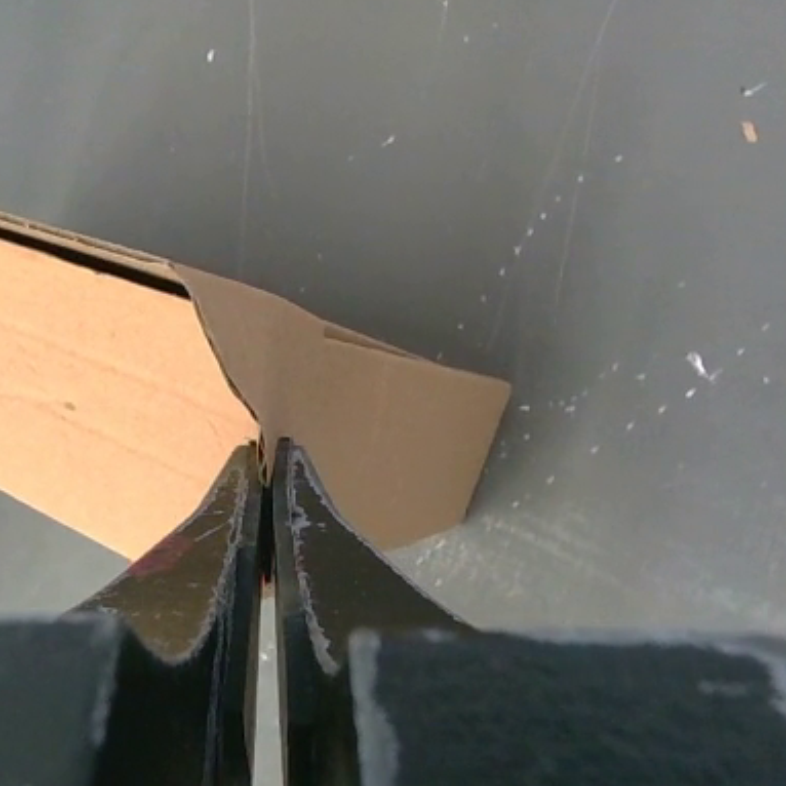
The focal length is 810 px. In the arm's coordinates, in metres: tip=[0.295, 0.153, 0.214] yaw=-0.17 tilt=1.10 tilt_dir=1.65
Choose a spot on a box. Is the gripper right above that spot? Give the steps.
Box: at (89, 374)
Spot straight below the gripper: (493, 479)
Error right in the image ~ -0.056 m
Error up in the image ~ 0.021 m
Image right, in the arm's axes = (cos(yaw), sin(yaw)) = (cos(-0.17), sin(-0.17)) = (0.986, -0.169)
Image up, in the arm's axes = (-sin(yaw), cos(yaw)) = (0.169, 0.986)
Move = error right * image right + error up * image up = -0.056 * (0.986, -0.169) + 0.021 * (0.169, 0.986) = (-0.052, 0.030) m
Target = tip + move = (0.295, 0.153) + (-0.052, 0.030) = (0.243, 0.183) m
Distance to move = sqrt((-0.052)**2 + 0.030**2) = 0.060 m
Lined up (within 0.02 m)? 0.060 >= 0.02, so no
